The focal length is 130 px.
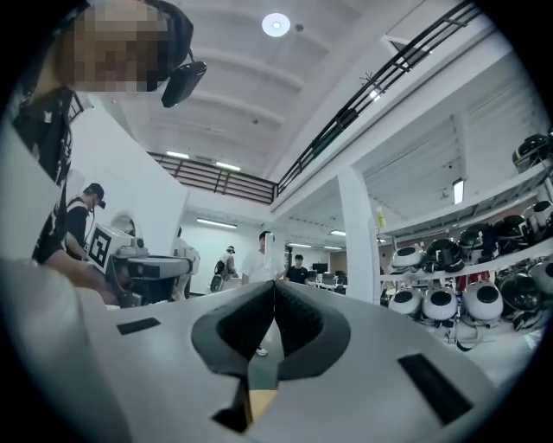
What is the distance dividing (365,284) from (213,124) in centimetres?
691.1

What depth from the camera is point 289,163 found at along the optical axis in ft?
21.291

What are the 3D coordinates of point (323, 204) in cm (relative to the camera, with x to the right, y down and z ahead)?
(110.5, -37.7, 295.8)

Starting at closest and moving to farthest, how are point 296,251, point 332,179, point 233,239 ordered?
1. point 332,179
2. point 233,239
3. point 296,251

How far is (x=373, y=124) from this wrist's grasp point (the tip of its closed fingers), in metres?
1.823

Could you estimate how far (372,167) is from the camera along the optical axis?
1.666m

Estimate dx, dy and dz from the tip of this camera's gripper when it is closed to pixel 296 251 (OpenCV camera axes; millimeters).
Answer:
(1032, 1482, 6332)

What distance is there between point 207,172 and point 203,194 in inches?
29.85

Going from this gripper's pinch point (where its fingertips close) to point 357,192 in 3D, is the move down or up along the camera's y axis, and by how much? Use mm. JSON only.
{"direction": "up", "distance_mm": 363}

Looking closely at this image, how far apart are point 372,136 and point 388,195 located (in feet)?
5.934

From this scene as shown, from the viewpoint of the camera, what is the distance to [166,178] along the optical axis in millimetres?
1428

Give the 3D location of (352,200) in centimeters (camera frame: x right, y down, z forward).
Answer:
(83.9, -22.6, 132.9)

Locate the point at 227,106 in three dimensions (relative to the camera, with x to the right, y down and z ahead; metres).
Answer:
(-1.848, -4.327, 3.894)

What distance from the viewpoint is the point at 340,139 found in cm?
144.0

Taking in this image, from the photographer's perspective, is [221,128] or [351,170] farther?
[221,128]

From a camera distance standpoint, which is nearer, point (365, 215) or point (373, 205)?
point (365, 215)

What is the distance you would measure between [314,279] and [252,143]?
6931 millimetres

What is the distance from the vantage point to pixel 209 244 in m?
4.074

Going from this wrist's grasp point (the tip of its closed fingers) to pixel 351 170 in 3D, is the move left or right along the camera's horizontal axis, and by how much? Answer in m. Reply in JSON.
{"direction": "right", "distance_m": 0.895}

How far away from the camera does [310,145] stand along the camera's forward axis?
2.655 m

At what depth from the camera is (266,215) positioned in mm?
3628

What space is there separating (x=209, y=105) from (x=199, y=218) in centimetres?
438.2

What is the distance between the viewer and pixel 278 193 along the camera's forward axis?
4.147m

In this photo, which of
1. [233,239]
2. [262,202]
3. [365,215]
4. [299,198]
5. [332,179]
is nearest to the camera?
[365,215]

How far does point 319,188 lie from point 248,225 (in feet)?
11.048

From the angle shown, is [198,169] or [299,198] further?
[198,169]

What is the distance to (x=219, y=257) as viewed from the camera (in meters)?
4.084
